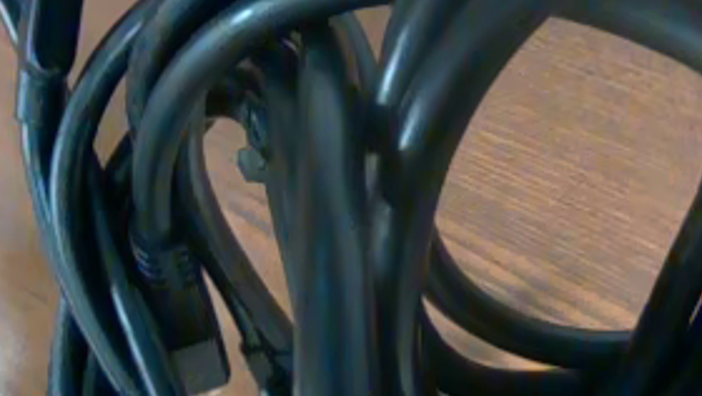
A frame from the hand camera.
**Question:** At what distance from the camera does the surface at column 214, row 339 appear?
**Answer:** 13.8 centimetres

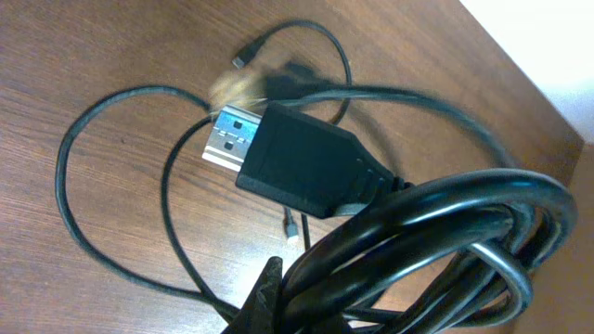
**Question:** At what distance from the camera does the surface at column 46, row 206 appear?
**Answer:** 27.8 centimetres

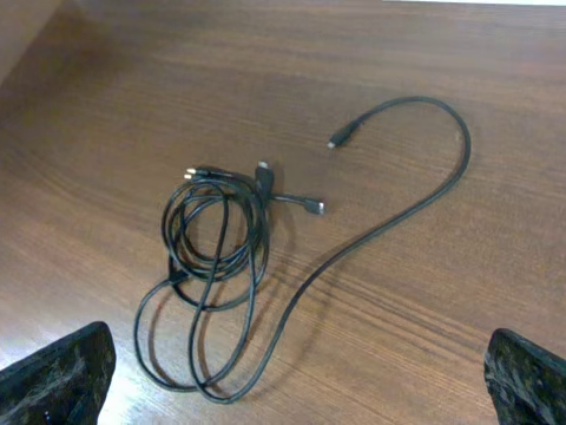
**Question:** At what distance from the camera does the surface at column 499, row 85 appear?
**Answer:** 41.6 centimetres

